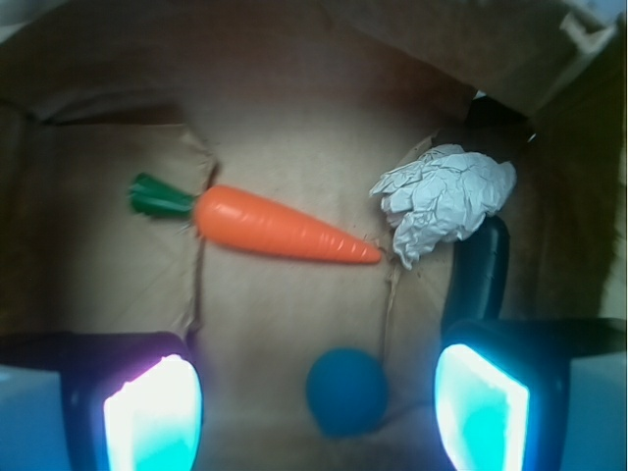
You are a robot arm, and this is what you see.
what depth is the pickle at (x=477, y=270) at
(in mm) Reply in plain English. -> The pickle at (x=477, y=270) lies at roughly 158mm from the camera.
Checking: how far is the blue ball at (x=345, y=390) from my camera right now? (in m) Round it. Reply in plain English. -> In this image, the depth of the blue ball at (x=345, y=390) is roughly 0.14m.
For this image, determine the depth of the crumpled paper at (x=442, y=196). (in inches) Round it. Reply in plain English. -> From the viewpoint of this photo, the crumpled paper at (x=442, y=196) is 5in away.
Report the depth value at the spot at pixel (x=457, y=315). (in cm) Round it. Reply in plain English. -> The spot at pixel (x=457, y=315) sits 16cm from the camera.
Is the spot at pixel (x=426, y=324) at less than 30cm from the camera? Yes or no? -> yes
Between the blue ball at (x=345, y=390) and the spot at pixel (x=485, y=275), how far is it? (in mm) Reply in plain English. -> Measured point to point, the spot at pixel (x=485, y=275) and the blue ball at (x=345, y=390) are 88mm apart.
